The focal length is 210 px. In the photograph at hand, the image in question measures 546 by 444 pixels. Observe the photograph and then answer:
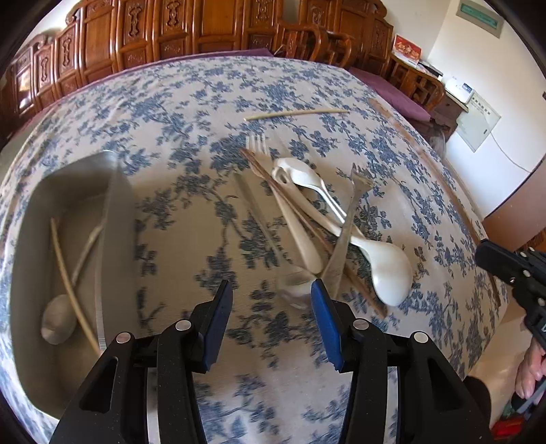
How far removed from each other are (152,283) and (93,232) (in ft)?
0.28

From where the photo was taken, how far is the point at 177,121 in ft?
0.79

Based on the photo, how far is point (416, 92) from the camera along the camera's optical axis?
2.798ft

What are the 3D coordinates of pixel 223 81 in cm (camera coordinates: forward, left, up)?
(32.4, 9.5, 29.5)

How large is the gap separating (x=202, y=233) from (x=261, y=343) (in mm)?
98

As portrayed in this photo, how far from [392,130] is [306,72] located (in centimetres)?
27.2

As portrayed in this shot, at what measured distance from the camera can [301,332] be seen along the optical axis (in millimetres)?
140

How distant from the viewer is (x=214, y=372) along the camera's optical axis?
117mm

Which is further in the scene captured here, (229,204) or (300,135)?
(300,135)

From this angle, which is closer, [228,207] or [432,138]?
[228,207]

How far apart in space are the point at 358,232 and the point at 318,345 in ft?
0.35

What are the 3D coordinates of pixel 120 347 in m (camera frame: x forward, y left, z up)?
(0.056, 0.059, -0.045)

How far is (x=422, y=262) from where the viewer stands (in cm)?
18.7

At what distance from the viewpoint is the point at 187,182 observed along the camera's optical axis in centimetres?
19.0

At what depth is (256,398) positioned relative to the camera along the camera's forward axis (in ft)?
0.37

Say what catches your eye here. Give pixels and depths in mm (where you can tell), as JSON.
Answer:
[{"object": "pale chopstick", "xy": [65, 275]}, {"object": "grey metal tray", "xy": [113, 204], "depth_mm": 114}, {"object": "metal fork", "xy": [345, 235], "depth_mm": 174}, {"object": "metal spoon", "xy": [293, 287], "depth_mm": 155}]

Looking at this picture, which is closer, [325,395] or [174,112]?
[325,395]

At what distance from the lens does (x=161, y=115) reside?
24.4cm
